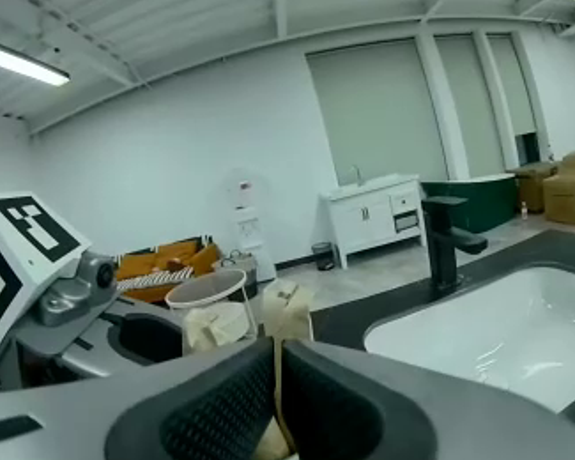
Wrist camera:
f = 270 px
<question>Say the depth of the spot at (368,101). No need to be exact. Tell me briefly.</question>
<answer>Maybe 3.3 m.</answer>
<question>I'm wondering how far the spot at (236,154) is from the spot at (283,222). No need to be exact. Tell me briefly.</question>
<answer>Straight line: 1.1 m.</answer>
<question>Which is farther out, the spot at (144,165) or the spot at (52,360)? Tell me briefly.</question>
<answer>It's the spot at (144,165).</answer>
<question>i need the depth for the spot at (283,222)
No need to be exact. Tell me briefly.</question>
<answer>About 3.4 m.</answer>
<question>Need depth of the spot at (296,38) from the camera. No need to be exact. Tell me briefly.</question>
<answer>Estimated at 3.0 m.</answer>
